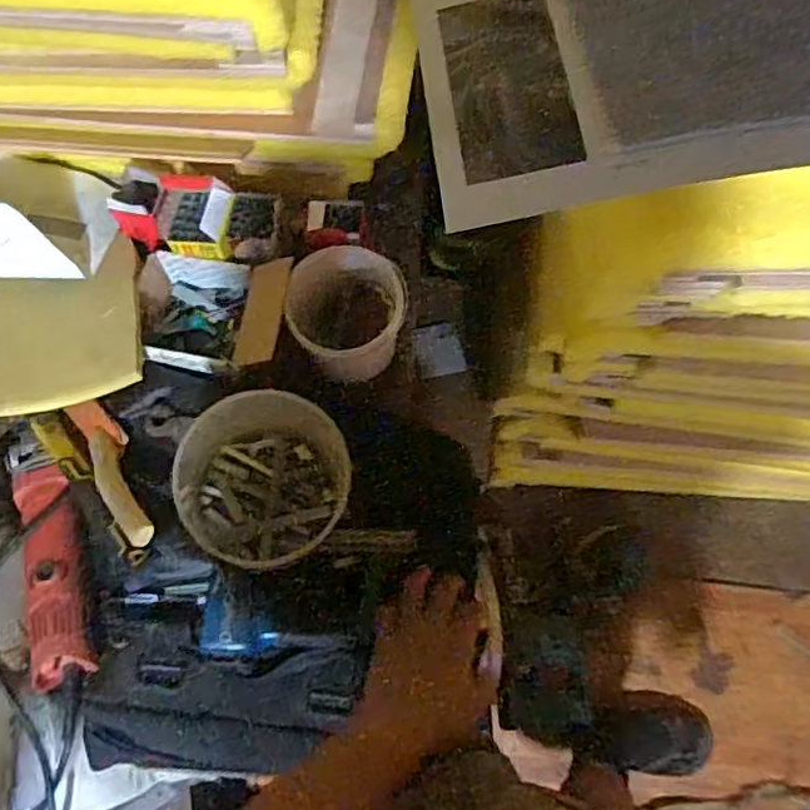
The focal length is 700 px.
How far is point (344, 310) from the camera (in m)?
0.701
